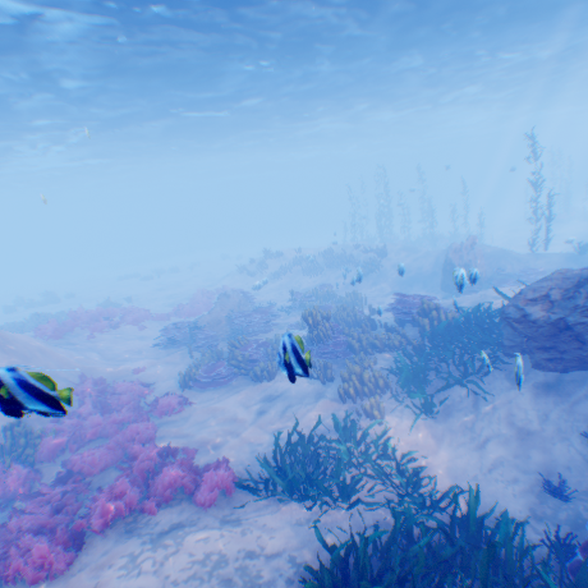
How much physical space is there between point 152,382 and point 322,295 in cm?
1085

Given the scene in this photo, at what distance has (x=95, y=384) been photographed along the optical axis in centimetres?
1510

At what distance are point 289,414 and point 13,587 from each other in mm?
6962

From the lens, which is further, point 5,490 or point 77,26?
point 77,26

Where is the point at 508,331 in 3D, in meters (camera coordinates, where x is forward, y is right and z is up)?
(9.82, 5.30, -0.98)

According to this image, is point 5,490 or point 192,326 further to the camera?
point 192,326

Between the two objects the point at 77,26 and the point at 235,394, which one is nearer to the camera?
the point at 235,394

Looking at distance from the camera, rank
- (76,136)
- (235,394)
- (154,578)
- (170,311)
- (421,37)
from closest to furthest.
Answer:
(154,578)
(235,394)
(421,37)
(170,311)
(76,136)

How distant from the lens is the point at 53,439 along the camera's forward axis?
11230 mm

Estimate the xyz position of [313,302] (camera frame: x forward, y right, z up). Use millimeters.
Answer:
(21995, 1112, -597)

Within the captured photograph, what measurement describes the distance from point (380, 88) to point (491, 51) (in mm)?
7891

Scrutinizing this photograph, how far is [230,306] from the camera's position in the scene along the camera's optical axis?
20.6 metres

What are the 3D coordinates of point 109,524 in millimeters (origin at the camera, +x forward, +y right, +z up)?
(7424, -3479, -4392)

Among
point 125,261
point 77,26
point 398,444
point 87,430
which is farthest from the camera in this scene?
point 125,261

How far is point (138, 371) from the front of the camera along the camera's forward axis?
54.1ft

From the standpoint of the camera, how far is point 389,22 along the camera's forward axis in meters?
19.6

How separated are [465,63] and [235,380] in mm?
25824

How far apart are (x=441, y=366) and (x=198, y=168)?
204 feet

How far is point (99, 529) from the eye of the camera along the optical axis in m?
7.08

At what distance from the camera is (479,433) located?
9059 millimetres

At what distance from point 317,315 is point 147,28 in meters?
13.0

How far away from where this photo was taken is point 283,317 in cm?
2202

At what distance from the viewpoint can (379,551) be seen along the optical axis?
246 inches
